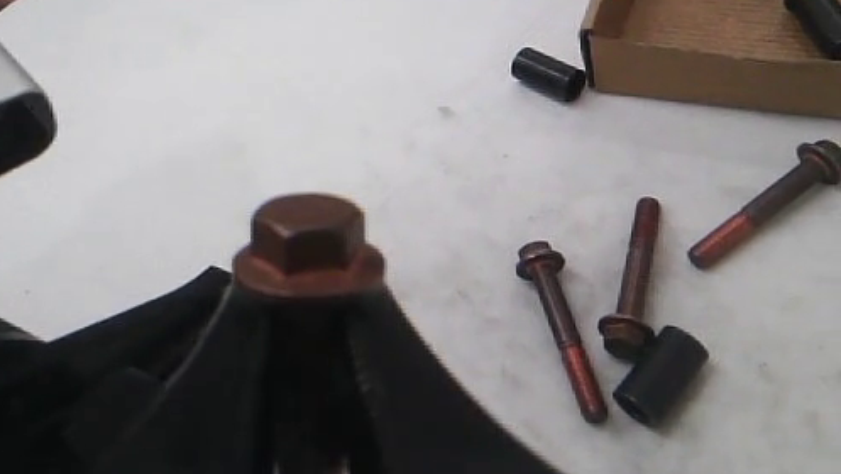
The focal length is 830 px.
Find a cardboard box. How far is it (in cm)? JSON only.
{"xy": [691, 24], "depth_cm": 42.2}
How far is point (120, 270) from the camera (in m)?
0.44
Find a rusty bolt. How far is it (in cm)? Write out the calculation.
Pixel: (307, 251)
Endpoints: (247, 246), (371, 246)
Span in the image = 371 - 247 = 124 px
Actual span ~ 1.7 cm
Distance from the camera = focal length * actual span / span in the image = 830 * 1.7 / 124 = 11.4 cm
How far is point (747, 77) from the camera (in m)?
0.36
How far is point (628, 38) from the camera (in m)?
0.43
